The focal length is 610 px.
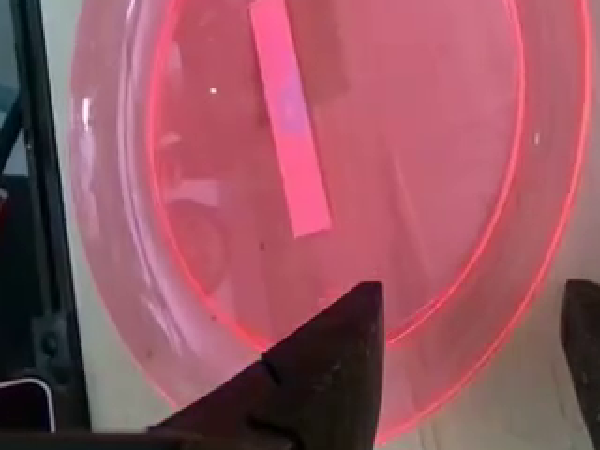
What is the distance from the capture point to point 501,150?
0.109 metres

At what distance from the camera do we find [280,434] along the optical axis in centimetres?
5.9

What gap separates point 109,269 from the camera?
20.9cm

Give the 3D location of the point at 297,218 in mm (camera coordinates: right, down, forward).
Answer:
(0, -2, 147)

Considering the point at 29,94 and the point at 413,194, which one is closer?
the point at 413,194

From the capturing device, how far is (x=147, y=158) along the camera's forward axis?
0.192m

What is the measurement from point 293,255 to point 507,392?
6.1cm

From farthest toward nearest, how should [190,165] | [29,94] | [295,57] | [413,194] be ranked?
[29,94] > [190,165] > [295,57] > [413,194]

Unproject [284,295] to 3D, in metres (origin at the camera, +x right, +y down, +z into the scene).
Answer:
(-0.003, 0.017, 0.151)

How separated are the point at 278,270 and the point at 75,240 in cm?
9.8

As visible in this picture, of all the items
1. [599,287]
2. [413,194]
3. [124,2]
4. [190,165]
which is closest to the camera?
[599,287]

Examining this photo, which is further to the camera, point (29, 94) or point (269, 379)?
point (29, 94)

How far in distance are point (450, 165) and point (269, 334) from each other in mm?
66

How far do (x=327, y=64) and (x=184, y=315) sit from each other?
0.083m

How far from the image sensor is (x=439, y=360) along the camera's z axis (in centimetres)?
12.0

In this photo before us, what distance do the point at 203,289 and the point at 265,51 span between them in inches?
2.60

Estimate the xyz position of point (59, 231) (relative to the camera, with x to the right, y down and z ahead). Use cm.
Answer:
(-8.1, 0.2, 23.0)

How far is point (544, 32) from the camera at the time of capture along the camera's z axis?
0.333 ft

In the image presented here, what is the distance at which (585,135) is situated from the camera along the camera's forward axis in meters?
0.097

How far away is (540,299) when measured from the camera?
0.104 meters

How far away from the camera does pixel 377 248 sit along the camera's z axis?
13.0 centimetres
